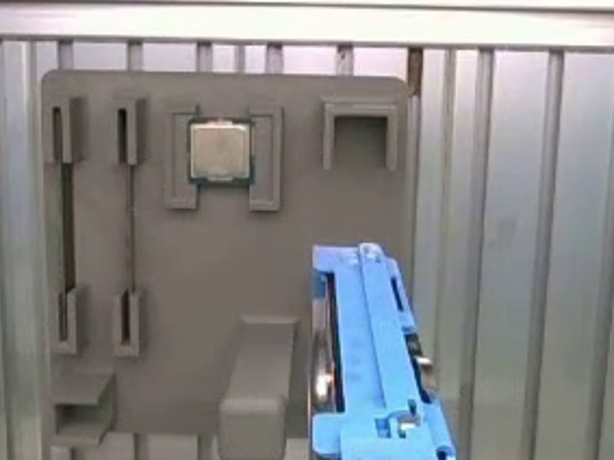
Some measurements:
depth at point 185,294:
20.0 inches
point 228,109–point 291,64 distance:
1.7 inches
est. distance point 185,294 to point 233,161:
3.4 inches
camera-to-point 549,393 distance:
20.6 inches
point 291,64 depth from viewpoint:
19.0 inches
